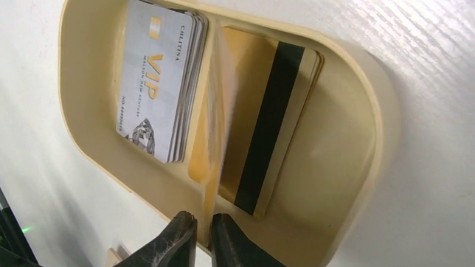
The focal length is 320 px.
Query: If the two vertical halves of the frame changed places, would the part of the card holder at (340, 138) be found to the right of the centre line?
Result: no
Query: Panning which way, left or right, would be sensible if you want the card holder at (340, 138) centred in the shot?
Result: right
